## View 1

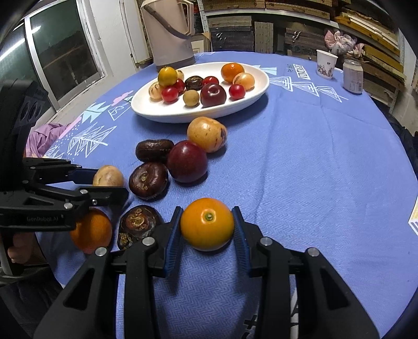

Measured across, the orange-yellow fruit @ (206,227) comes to 0.04m.
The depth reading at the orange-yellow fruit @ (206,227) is 0.10m.
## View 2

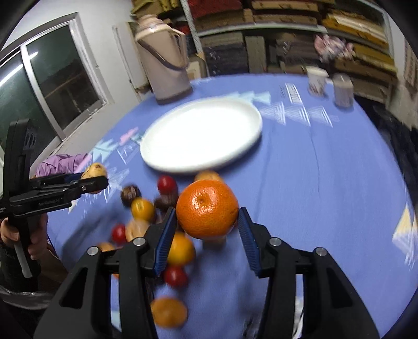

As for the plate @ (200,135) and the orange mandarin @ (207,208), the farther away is the plate.
